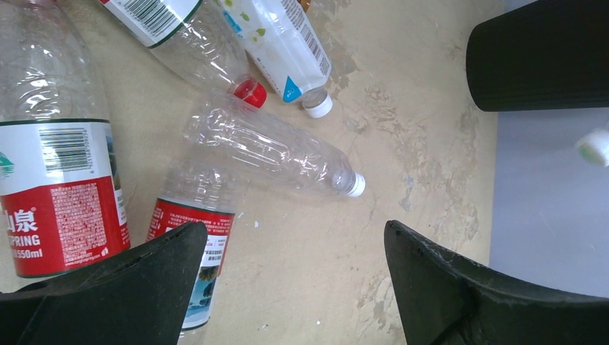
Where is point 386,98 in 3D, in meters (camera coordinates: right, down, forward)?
(0.116, -0.114, 0.459)

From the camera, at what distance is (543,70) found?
0.509 m

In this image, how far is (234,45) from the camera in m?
0.253

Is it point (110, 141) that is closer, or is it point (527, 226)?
point (110, 141)

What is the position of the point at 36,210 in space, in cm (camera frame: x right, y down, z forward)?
(-15.6, 2.0, 17.5)

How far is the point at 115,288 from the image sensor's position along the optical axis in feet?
0.261

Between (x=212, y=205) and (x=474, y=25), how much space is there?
65.2cm

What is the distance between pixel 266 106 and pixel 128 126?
0.448 feet

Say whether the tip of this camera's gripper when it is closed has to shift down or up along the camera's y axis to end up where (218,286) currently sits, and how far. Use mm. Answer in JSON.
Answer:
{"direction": "down", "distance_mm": 87}

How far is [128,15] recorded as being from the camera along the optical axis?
20.5cm

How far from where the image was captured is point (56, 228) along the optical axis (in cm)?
17.9

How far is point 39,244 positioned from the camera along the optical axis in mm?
177

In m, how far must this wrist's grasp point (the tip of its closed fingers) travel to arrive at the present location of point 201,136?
0.130

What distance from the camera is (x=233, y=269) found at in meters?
0.318

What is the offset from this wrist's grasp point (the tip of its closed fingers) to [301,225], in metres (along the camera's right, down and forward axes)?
(-0.001, 0.035, 0.222)

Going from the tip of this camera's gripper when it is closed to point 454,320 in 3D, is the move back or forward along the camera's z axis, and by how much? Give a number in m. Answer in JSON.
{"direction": "back", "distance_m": 0.070}

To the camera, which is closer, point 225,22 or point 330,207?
point 225,22

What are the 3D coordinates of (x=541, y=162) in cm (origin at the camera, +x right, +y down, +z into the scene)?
(50.8, -3.0, 66.6)

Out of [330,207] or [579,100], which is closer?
[330,207]

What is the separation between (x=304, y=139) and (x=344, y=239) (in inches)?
6.89

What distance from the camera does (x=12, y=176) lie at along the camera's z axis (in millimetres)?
172

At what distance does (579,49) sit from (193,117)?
1.851ft

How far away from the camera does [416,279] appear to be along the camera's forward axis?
0.346ft

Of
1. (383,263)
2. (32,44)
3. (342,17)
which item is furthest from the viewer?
(383,263)

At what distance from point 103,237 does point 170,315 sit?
115mm

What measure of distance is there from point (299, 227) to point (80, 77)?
25.3 centimetres

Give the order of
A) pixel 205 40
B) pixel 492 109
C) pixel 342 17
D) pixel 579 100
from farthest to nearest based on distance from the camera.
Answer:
pixel 492 109
pixel 579 100
pixel 342 17
pixel 205 40
